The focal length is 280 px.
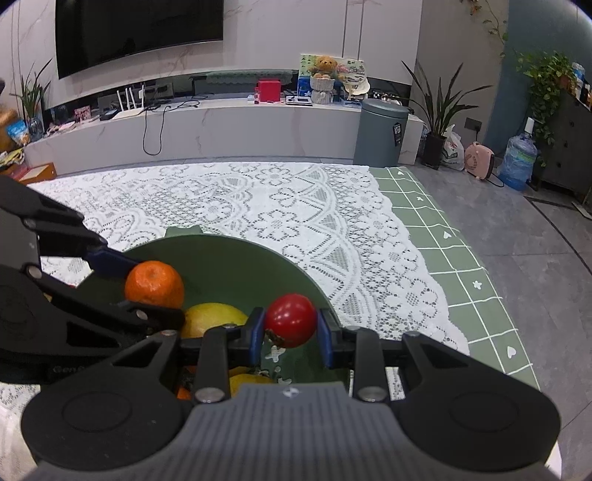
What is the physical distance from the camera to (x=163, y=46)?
3.775 feet

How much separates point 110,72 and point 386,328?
6.670 ft

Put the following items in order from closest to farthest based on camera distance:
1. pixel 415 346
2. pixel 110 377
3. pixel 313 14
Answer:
pixel 110 377 → pixel 415 346 → pixel 313 14

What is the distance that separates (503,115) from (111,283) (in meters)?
2.509

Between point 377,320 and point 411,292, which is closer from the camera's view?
point 377,320

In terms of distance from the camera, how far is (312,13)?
3.850ft

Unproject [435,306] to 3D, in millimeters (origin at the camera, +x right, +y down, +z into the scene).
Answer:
(155, 62, 267)

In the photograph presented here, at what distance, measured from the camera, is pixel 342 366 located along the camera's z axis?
0.098m

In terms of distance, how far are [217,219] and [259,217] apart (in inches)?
2.29

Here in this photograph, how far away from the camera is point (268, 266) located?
20.2 centimetres

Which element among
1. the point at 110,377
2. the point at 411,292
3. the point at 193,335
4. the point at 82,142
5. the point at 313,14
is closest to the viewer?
the point at 110,377

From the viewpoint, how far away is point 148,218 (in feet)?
1.193

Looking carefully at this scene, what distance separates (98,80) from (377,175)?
192.2cm

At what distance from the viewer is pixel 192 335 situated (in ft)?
0.548

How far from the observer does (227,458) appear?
0.119 feet

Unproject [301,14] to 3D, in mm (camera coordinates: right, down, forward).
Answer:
(54, -1361, 1176)

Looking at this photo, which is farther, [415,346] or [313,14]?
[313,14]

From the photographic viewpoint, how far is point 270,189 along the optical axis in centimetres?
43.1

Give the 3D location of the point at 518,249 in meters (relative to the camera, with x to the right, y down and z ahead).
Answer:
(1.128, 0.003, 1.036)

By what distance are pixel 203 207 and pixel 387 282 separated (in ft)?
0.889

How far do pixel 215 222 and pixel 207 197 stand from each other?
70 millimetres

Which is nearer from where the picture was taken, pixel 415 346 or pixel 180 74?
pixel 415 346

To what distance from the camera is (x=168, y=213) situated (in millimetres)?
373
